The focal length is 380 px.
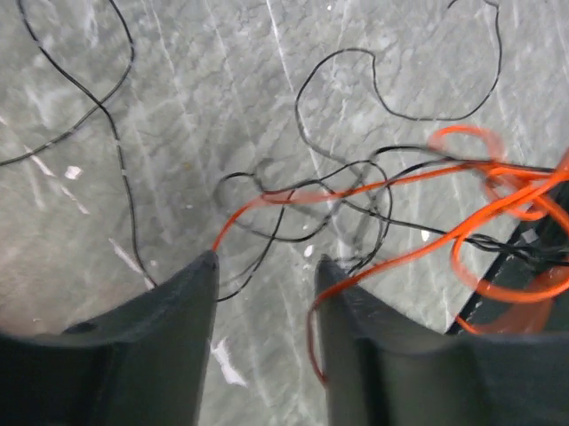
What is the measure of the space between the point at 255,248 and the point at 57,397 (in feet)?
0.608

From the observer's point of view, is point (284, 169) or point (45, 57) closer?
point (45, 57)

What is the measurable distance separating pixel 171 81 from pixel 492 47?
0.995 ft

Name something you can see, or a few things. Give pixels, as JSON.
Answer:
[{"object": "orange cable", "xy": [404, 257]}]

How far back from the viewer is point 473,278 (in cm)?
32.3

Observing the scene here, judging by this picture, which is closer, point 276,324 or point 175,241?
point 175,241

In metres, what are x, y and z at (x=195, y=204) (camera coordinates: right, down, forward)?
(-0.051, -0.005, 0.218)

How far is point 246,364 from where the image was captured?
0.227 metres

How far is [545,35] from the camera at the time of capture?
39.9 cm

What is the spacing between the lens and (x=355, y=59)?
0.916ft

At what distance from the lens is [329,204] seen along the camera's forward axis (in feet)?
0.856

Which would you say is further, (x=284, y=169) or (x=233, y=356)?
(x=284, y=169)

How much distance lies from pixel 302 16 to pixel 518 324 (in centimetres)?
31.9

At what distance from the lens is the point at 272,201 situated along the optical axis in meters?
0.241

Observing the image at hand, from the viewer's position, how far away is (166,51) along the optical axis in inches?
8.52

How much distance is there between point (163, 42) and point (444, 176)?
233mm

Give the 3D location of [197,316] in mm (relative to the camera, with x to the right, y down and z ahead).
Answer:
(-26, 31, 113)

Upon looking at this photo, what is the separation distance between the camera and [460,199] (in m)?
0.322
